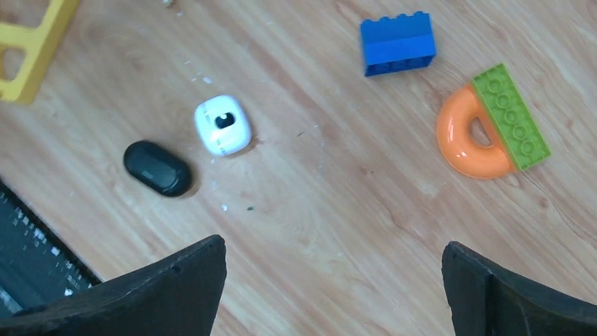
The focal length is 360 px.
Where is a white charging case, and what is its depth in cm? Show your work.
Position in the image: (221, 120)
Edge pixels: (209, 99), (235, 152)
Apparent size = √((235 − 209)² + (152 − 99)²) = 59 px
Physical size ≈ 5.4 cm
Depth = focal length × physical size / apparent size = 360 × 5.4 / 59 = 32.9 cm
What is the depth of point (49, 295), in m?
0.35
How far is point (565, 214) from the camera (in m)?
0.36
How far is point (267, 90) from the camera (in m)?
0.35
